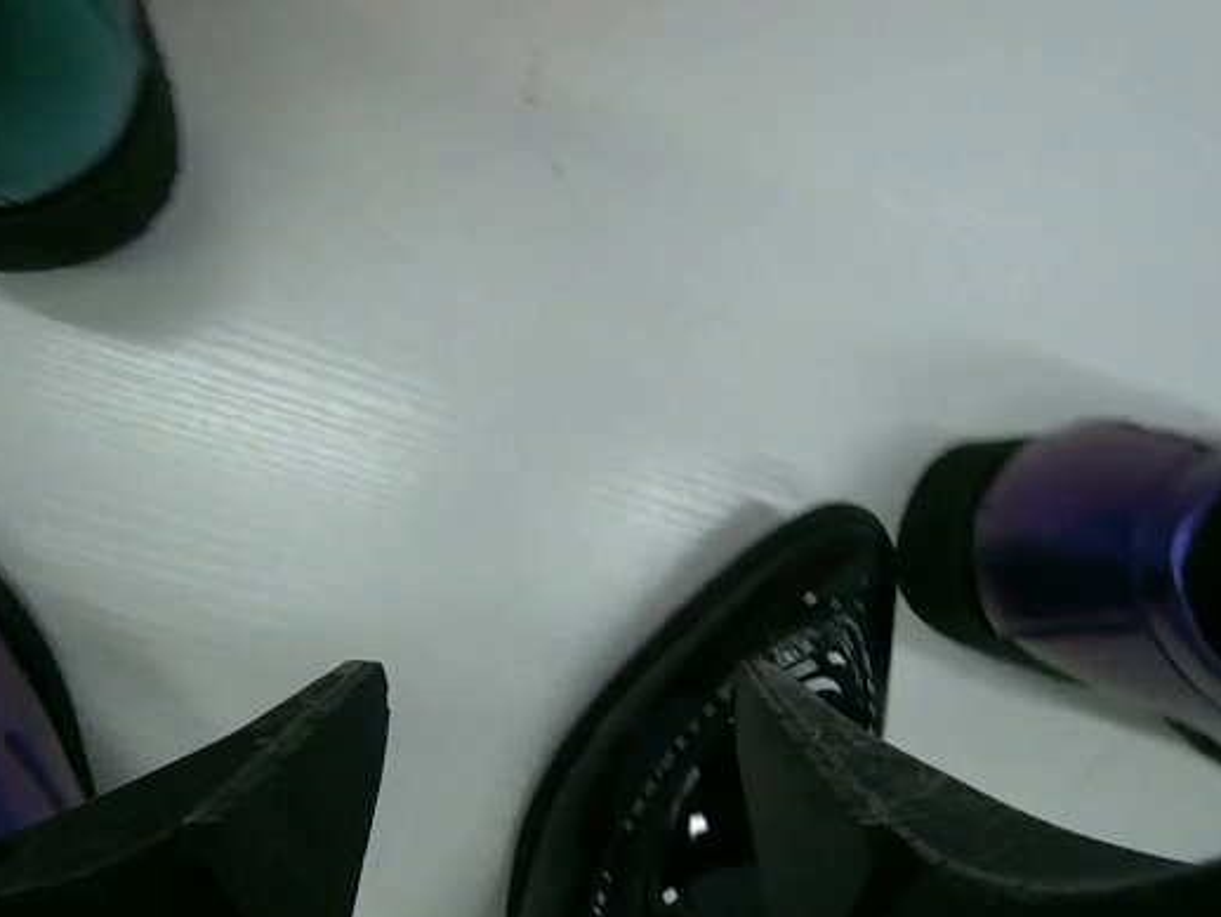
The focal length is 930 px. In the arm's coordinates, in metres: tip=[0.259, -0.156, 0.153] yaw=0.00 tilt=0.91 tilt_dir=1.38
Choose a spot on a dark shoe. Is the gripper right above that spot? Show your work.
Dark shoe: at (1158, 566)
Going straight down, the gripper lands at: (472, 632)
Gap right in the image ≈ 0.160 m
Gap up in the image ≈ 0.017 m
Image right, in the arm's axes = (cos(yaw), sin(yaw)) = (cos(0.00), sin(0.00)) = (1.000, 0.000)
Image up, in the arm's axes = (-sin(yaw), cos(yaw)) = (0.000, 1.000)
Move = gap right * image right + gap up * image up = 0.160 * (1.000, 0.000) + 0.017 * (0.000, 1.000) = (0.160, 0.017) m
Goal = tip + move = (0.259, -0.156) + (0.160, 0.017) = (0.419, -0.139) m
Length of the move = sqrt(0.160^2 + 0.017^2) = 0.161 m
Lined up (within 0.02 m)? 0.161 >= 0.02, so no
